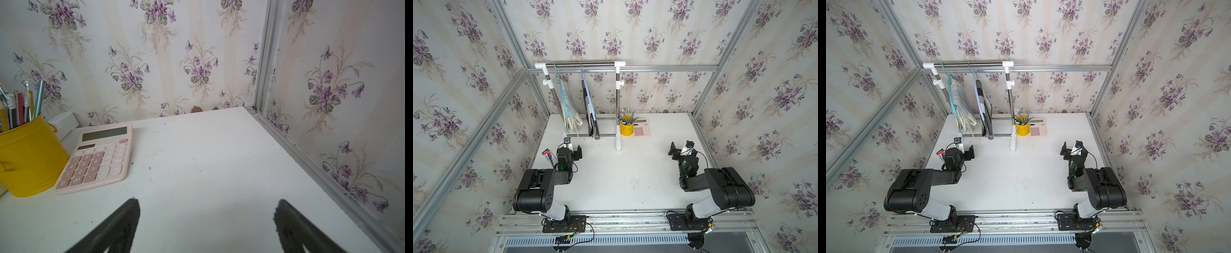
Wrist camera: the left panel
The straight-line distance between the gripper tips and the calculator at column 98, row 157 is thirty centimetres.
